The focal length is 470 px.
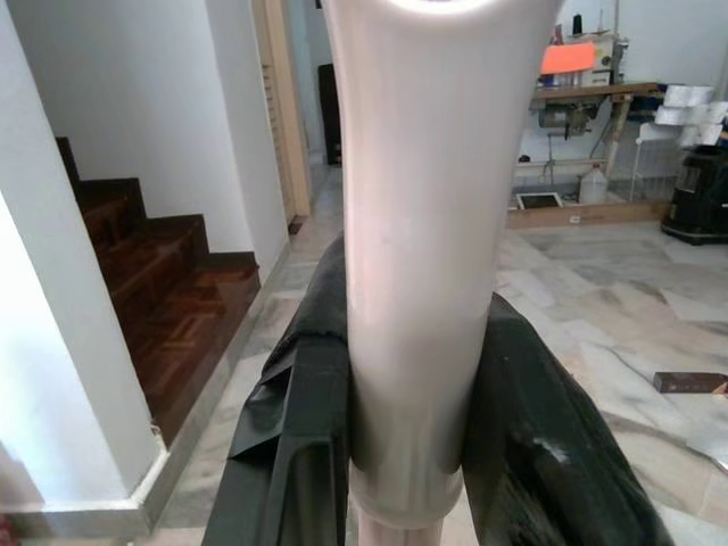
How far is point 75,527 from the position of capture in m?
0.968

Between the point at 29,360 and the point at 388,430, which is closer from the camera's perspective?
the point at 388,430

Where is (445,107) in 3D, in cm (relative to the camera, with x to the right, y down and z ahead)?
(1.1, -2.3, 6.4)

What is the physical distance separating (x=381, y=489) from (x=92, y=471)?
42.12 inches

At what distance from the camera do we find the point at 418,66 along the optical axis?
62 mm

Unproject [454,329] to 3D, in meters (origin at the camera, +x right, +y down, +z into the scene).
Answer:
(0.012, 0.007, 0.061)

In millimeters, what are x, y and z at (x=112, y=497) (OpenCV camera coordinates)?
(-529, 464, 948)

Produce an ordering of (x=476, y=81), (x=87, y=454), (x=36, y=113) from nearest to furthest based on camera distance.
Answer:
1. (x=476, y=81)
2. (x=36, y=113)
3. (x=87, y=454)

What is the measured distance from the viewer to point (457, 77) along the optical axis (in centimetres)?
6.2

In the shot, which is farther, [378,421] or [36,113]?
[36,113]

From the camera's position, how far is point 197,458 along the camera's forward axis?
3.796ft

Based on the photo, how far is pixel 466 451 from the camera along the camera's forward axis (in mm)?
74

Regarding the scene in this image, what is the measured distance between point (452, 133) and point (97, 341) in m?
0.975

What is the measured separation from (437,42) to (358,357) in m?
0.045

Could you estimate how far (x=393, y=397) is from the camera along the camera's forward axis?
67 mm

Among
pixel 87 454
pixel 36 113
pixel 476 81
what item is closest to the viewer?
pixel 476 81

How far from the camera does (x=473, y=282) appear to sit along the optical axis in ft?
0.194

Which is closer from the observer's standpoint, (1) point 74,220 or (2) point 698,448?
(1) point 74,220

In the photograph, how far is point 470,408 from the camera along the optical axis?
72 millimetres

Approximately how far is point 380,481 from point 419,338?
34 mm

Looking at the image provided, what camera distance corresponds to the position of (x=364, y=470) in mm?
80
